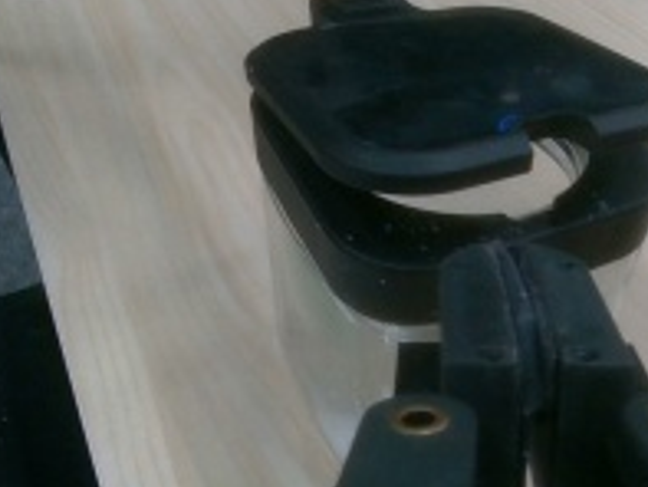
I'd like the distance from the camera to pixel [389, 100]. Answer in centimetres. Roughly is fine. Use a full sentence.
Pixel [389, 100] has a depth from the camera of 14 cm.
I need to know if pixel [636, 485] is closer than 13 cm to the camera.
Yes.
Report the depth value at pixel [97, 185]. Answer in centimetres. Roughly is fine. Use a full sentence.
Looking through the camera, pixel [97, 185] is about 27 cm away.
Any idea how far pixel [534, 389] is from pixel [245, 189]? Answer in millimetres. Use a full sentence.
The actual distance between pixel [534, 389] and pixel [245, 189] is close to 207 mm.
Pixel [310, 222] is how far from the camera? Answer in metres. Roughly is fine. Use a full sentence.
From where the picture was taken, pixel [310, 222] is about 0.14 m away.
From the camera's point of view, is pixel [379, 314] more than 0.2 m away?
No.
